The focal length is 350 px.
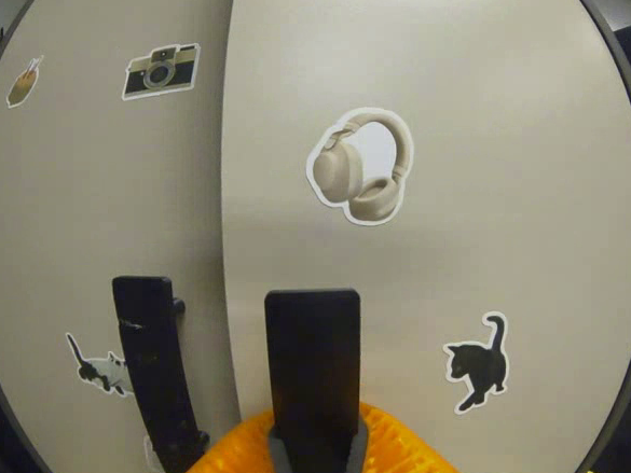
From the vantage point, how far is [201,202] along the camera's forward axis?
17.5cm

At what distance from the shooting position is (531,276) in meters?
0.128

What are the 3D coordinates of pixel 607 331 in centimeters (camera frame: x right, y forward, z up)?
(16.2, 13.2, -5.7)

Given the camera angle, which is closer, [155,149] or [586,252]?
[586,252]

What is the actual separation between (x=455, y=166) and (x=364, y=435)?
0.397 feet

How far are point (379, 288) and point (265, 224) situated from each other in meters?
0.053

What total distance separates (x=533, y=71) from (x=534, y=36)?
30 millimetres

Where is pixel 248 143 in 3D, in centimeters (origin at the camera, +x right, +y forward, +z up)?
(-2.7, 13.2, 4.2)

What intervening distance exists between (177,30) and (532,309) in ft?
0.892

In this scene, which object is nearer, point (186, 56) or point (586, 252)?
point (586, 252)

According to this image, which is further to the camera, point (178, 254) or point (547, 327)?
point (178, 254)

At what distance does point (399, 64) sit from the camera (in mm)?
129

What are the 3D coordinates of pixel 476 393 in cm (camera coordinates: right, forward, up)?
(7.4, 13.1, -8.1)

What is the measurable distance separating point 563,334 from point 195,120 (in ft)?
0.751

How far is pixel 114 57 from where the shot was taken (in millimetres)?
180

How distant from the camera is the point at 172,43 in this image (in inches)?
6.96

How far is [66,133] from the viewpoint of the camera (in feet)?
0.599

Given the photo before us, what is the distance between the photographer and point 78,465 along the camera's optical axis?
0.632ft

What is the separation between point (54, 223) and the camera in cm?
18.4

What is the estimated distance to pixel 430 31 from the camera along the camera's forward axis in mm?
128

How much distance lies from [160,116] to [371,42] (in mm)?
126
